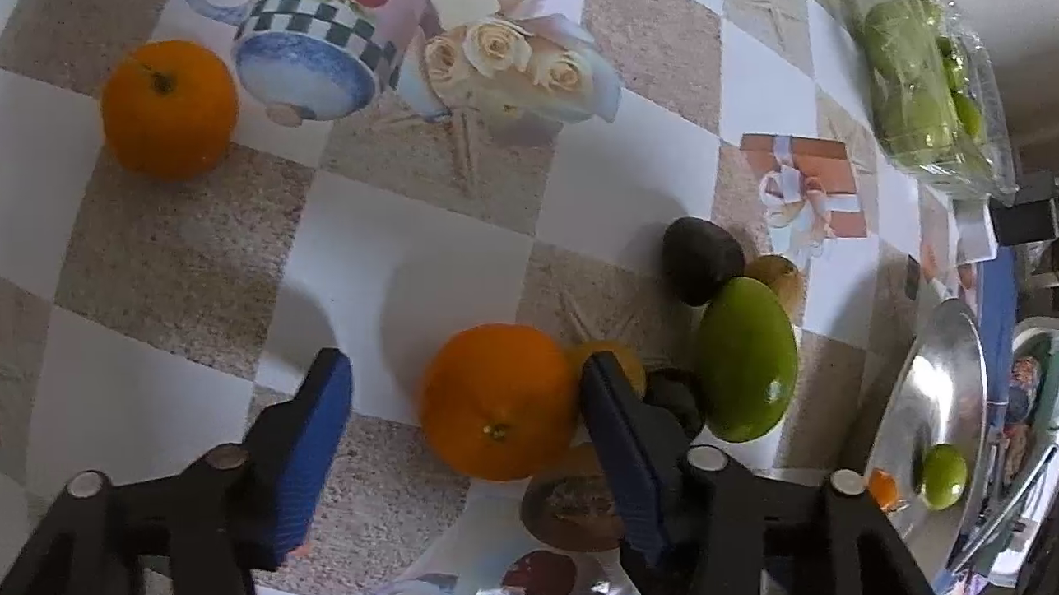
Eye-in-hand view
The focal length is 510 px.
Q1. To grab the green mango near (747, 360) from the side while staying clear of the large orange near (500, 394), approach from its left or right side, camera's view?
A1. right

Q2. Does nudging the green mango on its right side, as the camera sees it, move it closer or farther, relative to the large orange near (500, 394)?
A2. closer

